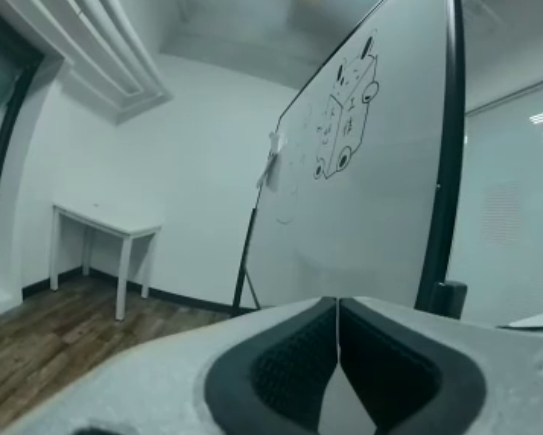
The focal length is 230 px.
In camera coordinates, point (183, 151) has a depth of 7.6ft.
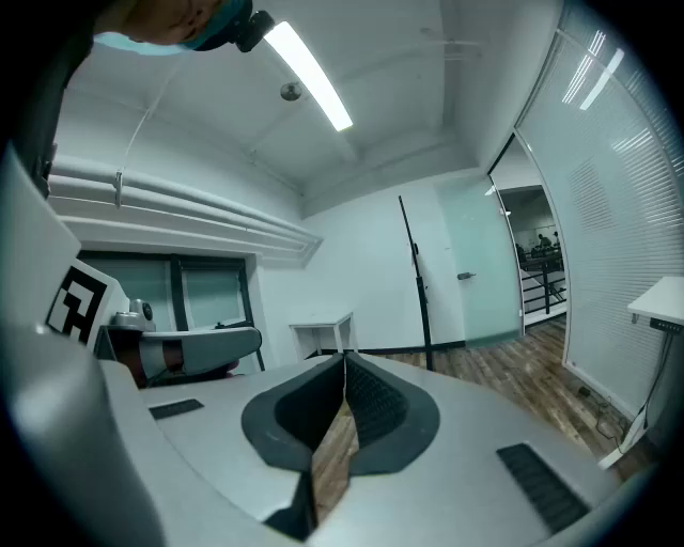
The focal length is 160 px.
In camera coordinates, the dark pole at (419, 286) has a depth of 3.2ft.
